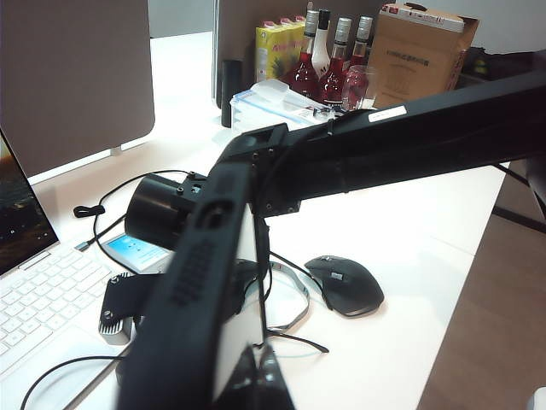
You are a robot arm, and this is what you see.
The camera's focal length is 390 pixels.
Quick one: the phone located at (136, 251) or point (190, 69), which is farther out from the camera?
point (190, 69)
Has point (304, 172) got more than 0.2 m of space between it and the camera?
yep
please estimate depth for point (414, 31)
1.106 m
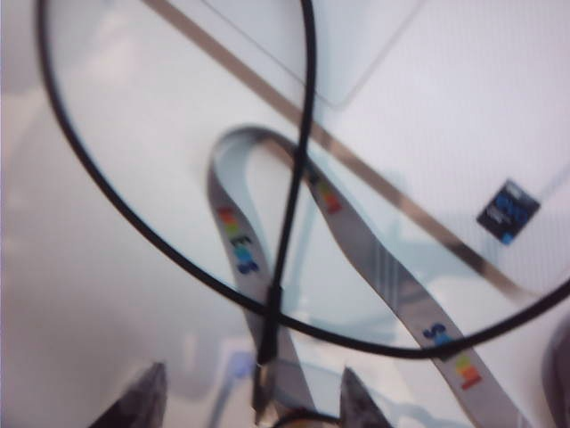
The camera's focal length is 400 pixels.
Has the grey lanyard located at (392, 294) got more than 0.069 m of space between it and the camera?
yep
please estimate depth for the desk located at (99, 267)
0.157 m
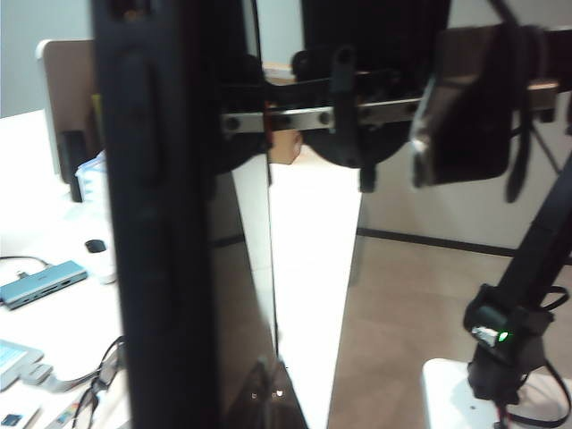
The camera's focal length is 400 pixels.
Has point (444, 116) got more than 0.3 m of space between it and the camera?
nope
please estimate depth for point (518, 370)
0.466 m
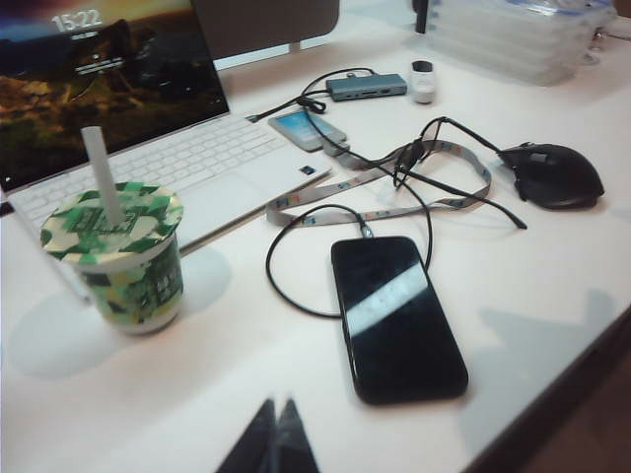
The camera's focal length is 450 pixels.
Has the white tabletop located at (247, 395) got more than 0.4 m of space between it and the camera?
nope
please estimate depth for point (305, 24)
0.833 m
